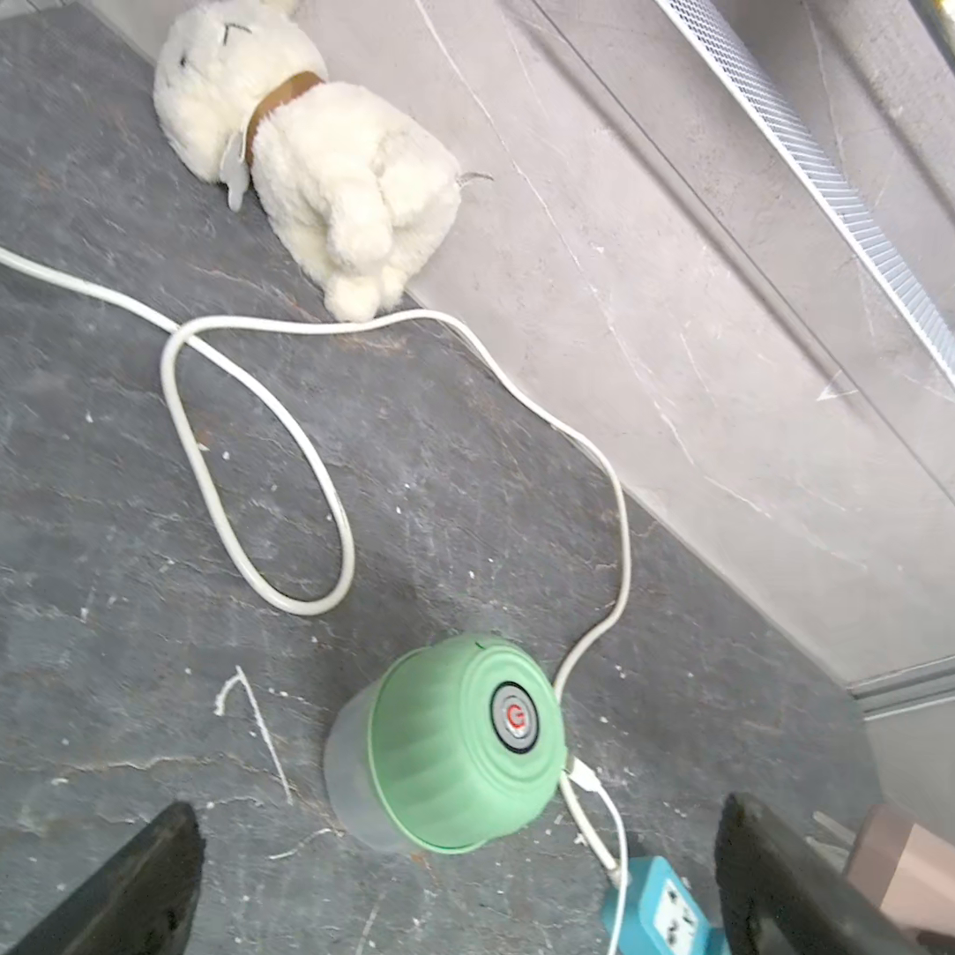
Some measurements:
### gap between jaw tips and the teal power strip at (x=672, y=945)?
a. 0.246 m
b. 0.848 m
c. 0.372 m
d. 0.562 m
c.

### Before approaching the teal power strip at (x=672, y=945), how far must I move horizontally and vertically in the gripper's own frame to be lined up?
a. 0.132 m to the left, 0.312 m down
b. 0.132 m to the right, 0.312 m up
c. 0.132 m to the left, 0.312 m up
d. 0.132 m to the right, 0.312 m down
d.

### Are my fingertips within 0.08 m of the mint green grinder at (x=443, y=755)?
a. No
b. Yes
a.

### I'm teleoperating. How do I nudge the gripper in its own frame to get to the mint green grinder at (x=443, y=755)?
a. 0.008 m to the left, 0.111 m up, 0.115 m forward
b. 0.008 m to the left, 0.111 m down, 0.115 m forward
b.

